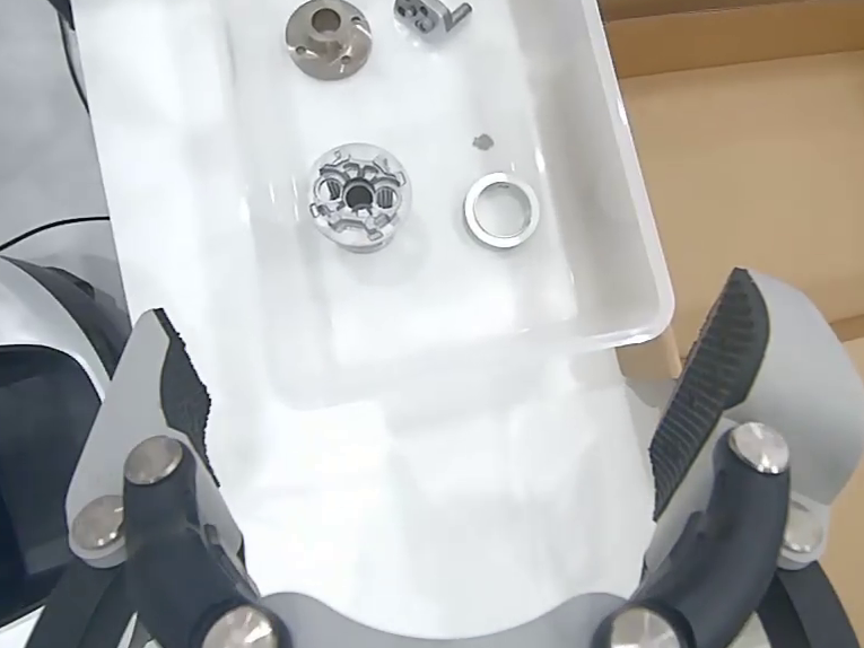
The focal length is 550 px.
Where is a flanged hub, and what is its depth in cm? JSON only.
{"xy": [331, 40], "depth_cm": 35.1}
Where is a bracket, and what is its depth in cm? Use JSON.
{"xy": [430, 9], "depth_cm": 36.2}
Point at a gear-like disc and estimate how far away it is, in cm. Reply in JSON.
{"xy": [357, 199], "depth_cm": 30.7}
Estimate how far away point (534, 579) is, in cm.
32.5
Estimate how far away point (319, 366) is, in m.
0.329
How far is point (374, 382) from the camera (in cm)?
33.1
